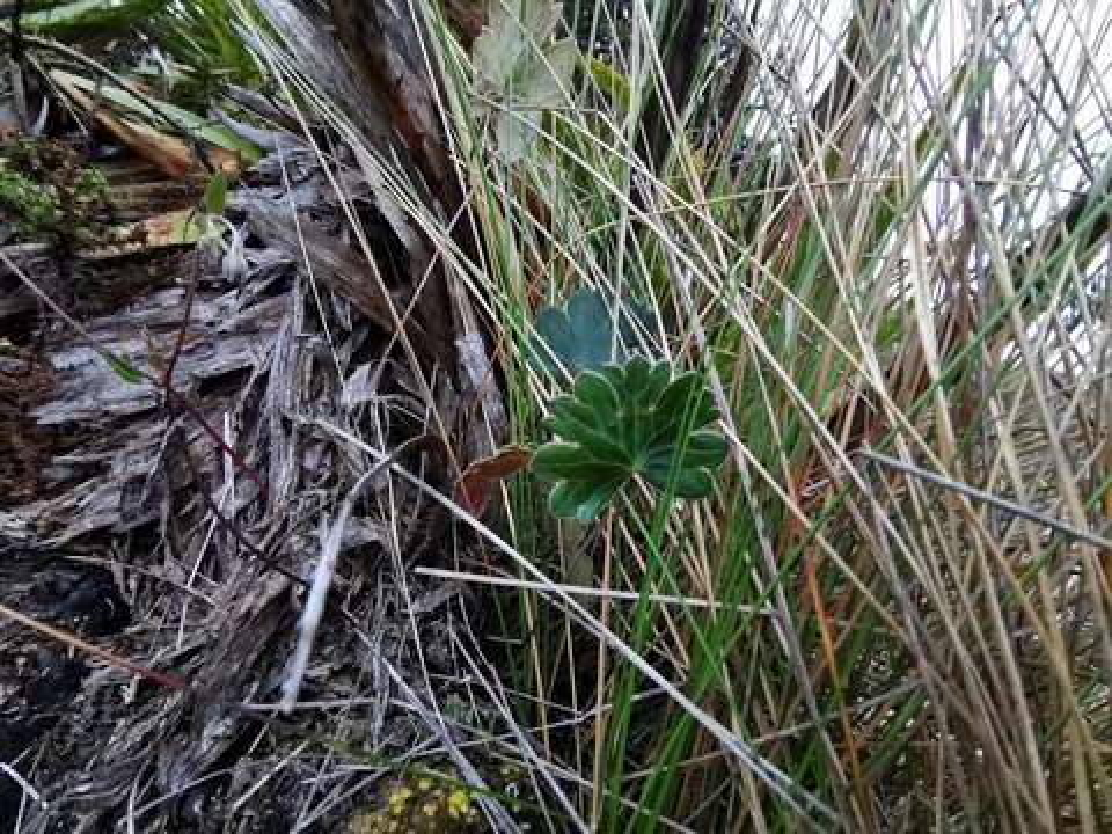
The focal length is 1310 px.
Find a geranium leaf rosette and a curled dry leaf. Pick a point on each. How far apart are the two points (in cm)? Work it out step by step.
Geranium leaf rosette: at (628, 436), depth ≈ 29.3 cm
Curled dry leaf: at (489, 476), depth ≈ 32.0 cm
Gap in the image plane ≈ 3.4 cm
Depth gap = 32.0 - 29.3 = 2.7 cm
Total distance = √(gap in the image plane² + depth gap²) = √(3.4² + 2.7²) = 4.3 cm
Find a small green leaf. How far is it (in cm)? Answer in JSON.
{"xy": [584, 334], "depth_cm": 32.7}
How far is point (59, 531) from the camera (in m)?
0.33
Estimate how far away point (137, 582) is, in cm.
33.1
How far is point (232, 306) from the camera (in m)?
0.39
